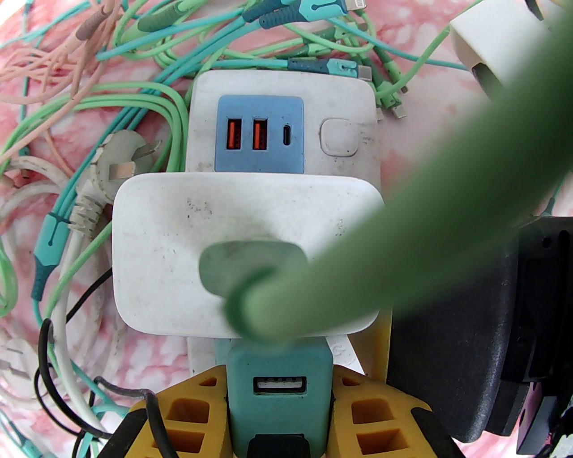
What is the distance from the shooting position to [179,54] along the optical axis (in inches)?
5.45

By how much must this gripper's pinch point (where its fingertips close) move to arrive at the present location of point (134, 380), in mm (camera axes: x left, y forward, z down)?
(72, 42, 35)

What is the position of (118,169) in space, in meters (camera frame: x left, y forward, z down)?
(0.066, 0.111, -0.025)

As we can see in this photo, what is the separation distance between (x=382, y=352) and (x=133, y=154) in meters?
0.121

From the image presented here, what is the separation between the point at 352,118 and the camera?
0.115 m

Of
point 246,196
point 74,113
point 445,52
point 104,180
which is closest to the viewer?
point 246,196

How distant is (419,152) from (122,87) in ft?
0.535

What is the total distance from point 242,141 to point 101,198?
0.065 metres

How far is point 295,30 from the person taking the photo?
0.131 m

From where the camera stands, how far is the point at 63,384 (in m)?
0.089

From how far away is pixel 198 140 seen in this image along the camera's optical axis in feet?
0.358

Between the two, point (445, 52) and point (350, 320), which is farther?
point (445, 52)

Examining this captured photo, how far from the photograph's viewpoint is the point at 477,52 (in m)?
0.065

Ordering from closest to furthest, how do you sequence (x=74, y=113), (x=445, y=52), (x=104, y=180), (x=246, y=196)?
(x=246, y=196)
(x=104, y=180)
(x=74, y=113)
(x=445, y=52)

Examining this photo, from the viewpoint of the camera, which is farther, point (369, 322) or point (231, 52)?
point (231, 52)

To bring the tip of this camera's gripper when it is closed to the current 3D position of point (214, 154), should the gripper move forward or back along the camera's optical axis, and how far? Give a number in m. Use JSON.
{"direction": "forward", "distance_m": 0.018}

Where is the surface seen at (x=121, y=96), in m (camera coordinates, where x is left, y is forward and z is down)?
(0.078, 0.124, -0.067)

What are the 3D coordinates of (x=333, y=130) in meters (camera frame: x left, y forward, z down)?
(-0.022, 0.113, -0.039)

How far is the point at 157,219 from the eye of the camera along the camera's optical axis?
51 mm

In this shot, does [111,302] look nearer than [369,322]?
No

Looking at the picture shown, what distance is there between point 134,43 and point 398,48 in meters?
0.151

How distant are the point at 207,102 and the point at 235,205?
0.077 m

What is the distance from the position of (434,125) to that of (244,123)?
4.48 inches

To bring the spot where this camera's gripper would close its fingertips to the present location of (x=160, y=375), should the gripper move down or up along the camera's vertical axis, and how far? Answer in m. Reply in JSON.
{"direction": "down", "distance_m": 0.030}

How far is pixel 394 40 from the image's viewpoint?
151 millimetres

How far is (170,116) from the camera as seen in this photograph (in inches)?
4.90

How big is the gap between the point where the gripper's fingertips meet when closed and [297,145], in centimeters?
8.2
